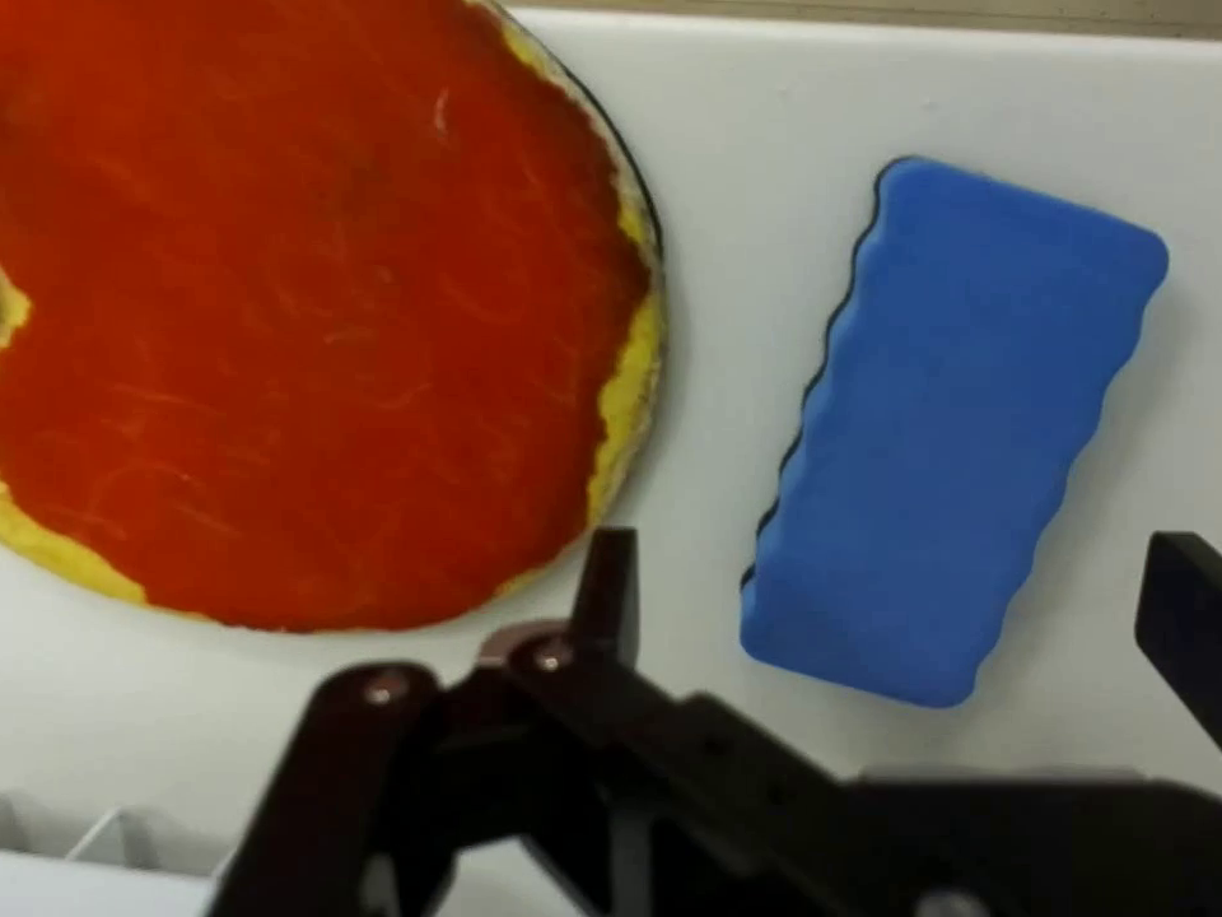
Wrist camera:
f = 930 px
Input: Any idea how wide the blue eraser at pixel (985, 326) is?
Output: 5.5 cm
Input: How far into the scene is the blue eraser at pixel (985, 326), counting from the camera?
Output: 17.6 cm
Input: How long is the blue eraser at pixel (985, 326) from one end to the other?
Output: 11.1 cm
